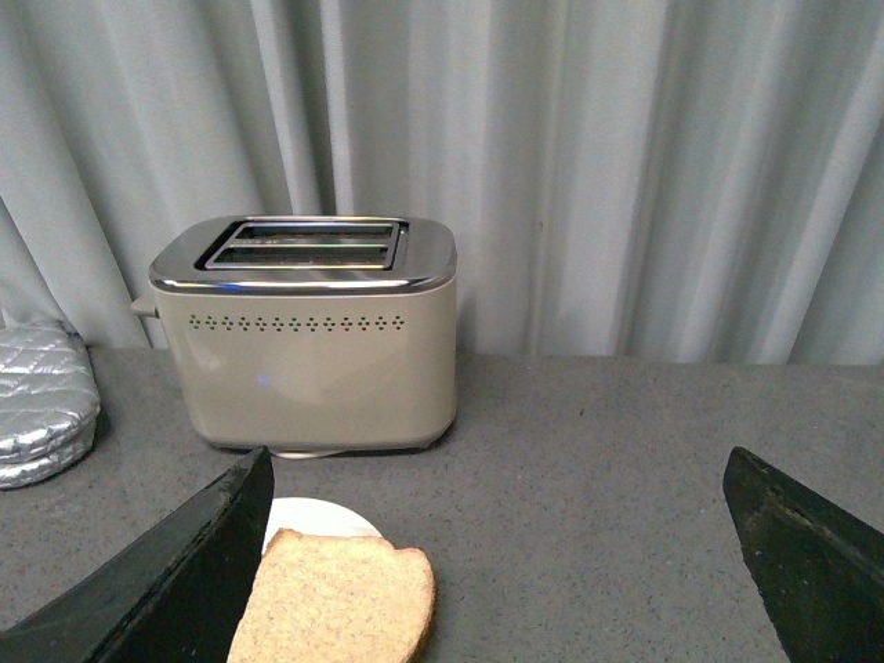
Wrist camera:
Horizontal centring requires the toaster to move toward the right.
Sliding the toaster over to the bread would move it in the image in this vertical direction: down.
